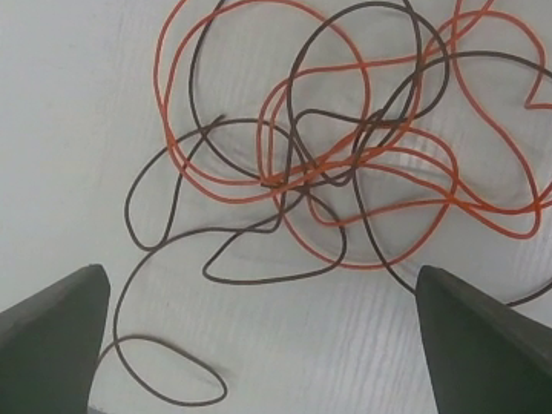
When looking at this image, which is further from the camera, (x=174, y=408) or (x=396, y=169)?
(x=174, y=408)

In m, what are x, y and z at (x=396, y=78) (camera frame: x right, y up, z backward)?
(0.051, 0.054, -0.255)

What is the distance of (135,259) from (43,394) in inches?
7.69

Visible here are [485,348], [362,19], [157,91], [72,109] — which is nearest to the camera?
[485,348]

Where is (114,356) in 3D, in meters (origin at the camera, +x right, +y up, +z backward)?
(-0.085, -0.079, -0.311)

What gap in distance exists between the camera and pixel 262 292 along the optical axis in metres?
0.28

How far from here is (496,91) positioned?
9.57 inches

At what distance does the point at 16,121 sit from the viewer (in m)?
0.32

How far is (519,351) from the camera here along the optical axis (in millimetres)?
92

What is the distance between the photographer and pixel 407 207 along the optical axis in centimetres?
25.8

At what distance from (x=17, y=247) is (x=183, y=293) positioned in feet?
0.34

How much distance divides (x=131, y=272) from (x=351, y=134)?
0.13 metres

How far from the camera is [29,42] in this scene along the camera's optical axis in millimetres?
310

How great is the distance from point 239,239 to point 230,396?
0.08 meters

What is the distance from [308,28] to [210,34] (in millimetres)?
47

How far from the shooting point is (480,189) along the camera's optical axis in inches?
9.76

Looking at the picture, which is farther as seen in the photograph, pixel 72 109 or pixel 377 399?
pixel 72 109

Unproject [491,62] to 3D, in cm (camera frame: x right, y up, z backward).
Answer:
(8.7, 5.8, -24.3)

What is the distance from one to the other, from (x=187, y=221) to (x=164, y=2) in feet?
0.34

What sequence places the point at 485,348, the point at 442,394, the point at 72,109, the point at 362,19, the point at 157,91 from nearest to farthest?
the point at 485,348 < the point at 442,394 < the point at 362,19 < the point at 157,91 < the point at 72,109

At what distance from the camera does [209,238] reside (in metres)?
0.29

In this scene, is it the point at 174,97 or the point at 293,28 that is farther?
the point at 174,97

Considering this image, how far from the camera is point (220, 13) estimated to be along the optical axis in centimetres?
27.7
